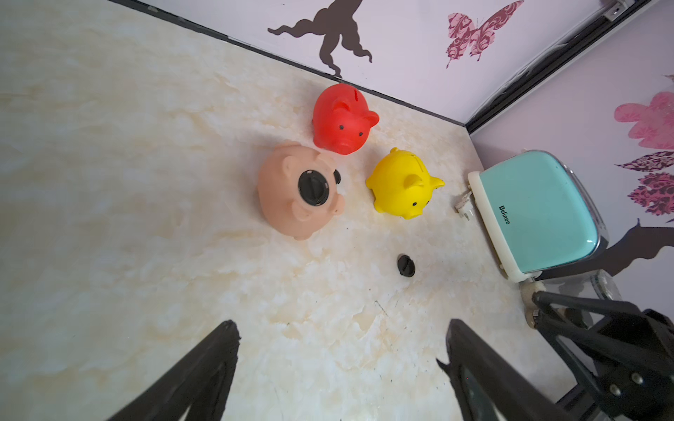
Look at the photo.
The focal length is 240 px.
(1) Sideways bump of the peach-pink piggy bank at pixel <300, 199> with the gripper: trailing edge is left or right, camera view?
Solution: right
(2) Sideways bump of the yellow piggy bank at pixel <401, 183> with the gripper: trailing edge is left or right, camera view?
Solution: left
